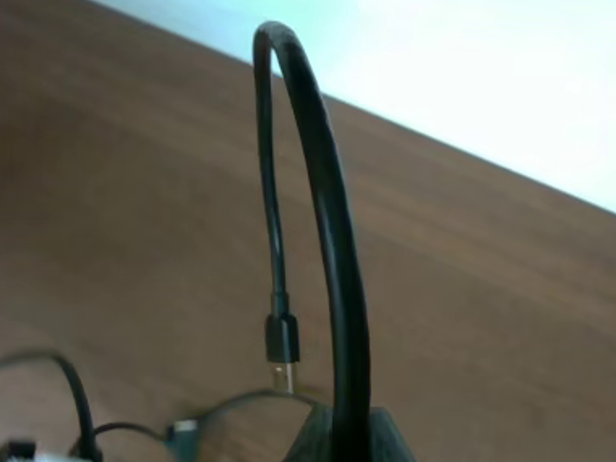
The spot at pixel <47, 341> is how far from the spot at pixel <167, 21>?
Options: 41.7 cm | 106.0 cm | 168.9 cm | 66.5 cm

41.7 cm

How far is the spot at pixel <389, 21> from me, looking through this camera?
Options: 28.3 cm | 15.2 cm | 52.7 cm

52.7 cm

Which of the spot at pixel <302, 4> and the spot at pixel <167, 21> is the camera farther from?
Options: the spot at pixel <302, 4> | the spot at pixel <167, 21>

the spot at pixel <167, 21>

